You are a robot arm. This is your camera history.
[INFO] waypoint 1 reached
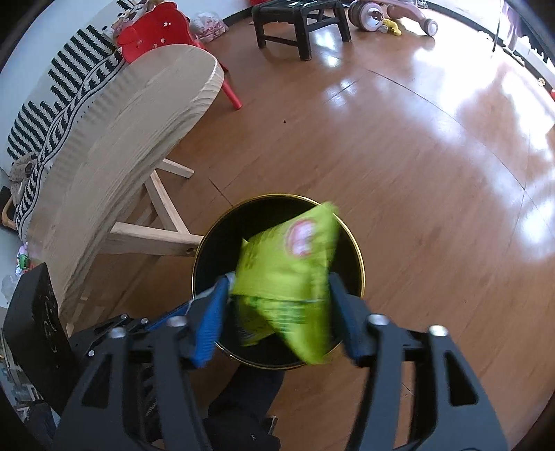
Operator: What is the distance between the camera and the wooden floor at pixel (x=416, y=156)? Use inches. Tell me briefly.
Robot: The camera is 21.0 inches from the wooden floor at pixel (x=416, y=156).
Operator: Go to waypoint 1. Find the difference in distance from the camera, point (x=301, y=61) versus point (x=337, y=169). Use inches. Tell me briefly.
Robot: 8.0 inches behind.
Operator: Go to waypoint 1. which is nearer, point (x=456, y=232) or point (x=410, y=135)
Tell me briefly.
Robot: Point (x=456, y=232) is closer to the camera.
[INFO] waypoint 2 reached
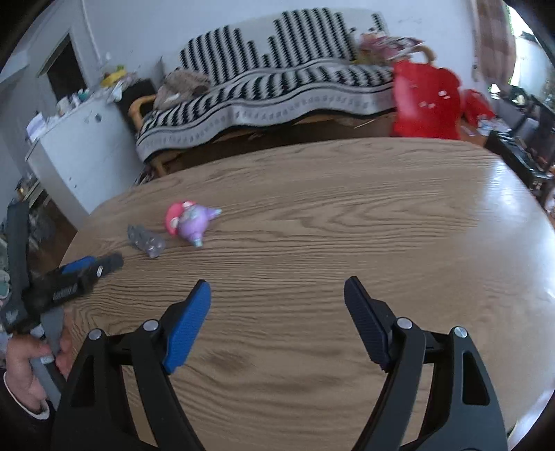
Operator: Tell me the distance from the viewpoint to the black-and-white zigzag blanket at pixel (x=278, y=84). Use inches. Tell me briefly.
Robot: Approximately 31.8 inches.
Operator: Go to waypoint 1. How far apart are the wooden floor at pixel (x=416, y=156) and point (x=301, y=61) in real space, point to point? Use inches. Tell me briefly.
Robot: Around 27.7 inches, point to point.
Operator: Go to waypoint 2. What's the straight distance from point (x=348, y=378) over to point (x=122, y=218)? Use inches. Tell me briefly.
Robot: Best guess: 20.4 inches.
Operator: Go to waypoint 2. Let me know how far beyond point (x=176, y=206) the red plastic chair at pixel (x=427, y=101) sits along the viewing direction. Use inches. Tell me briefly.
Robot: 13.3 inches farther.
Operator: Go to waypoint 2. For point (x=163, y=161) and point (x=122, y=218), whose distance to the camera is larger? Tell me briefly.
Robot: Point (x=163, y=161).
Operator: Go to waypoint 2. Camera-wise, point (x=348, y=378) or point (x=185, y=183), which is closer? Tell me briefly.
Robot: Point (x=348, y=378) is closer.
